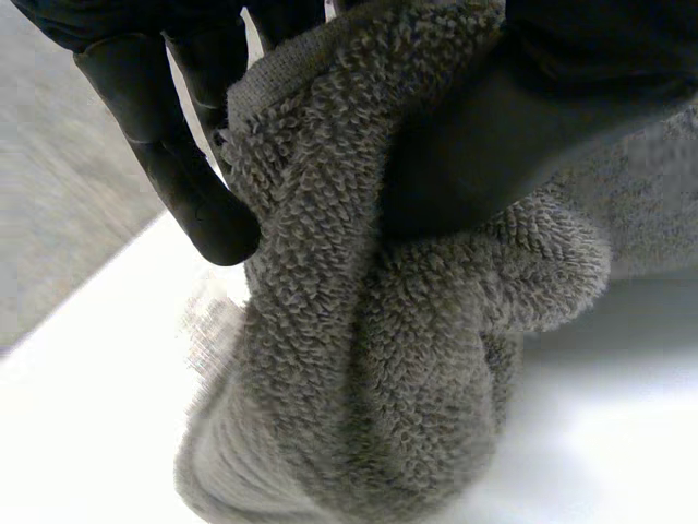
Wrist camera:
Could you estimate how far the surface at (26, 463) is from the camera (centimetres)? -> 33.6 centimetres.
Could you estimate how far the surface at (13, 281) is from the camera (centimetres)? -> 53.0 centimetres.
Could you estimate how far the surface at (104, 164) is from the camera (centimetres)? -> 59.2 centimetres.
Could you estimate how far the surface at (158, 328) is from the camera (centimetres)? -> 39.9 centimetres.
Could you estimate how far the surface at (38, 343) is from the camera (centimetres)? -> 50.7 centimetres.
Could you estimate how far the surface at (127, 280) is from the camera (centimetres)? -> 52.1 centimetres.
